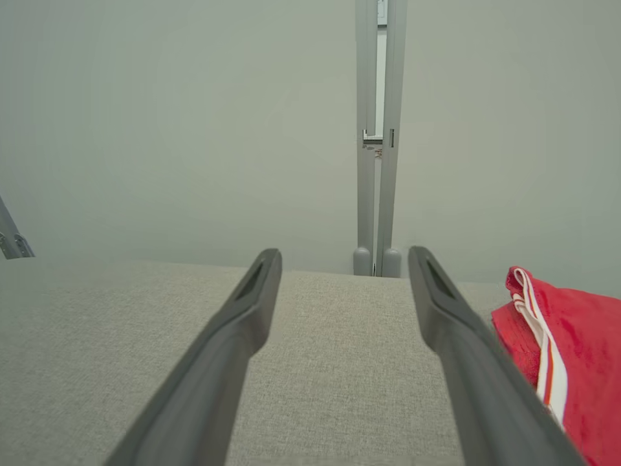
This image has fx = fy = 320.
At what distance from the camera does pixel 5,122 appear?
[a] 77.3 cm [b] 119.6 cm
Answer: [a] 77.3 cm
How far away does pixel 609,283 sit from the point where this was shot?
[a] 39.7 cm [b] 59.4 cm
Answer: [b] 59.4 cm
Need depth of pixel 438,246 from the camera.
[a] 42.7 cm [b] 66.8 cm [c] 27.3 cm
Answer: [b] 66.8 cm
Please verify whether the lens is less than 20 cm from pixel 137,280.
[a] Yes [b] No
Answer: [b] No
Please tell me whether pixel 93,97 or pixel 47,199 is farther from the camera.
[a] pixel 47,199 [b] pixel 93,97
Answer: [a] pixel 47,199
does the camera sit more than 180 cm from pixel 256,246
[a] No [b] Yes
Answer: [a] No
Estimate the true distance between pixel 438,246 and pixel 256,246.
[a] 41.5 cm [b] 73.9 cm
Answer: [a] 41.5 cm
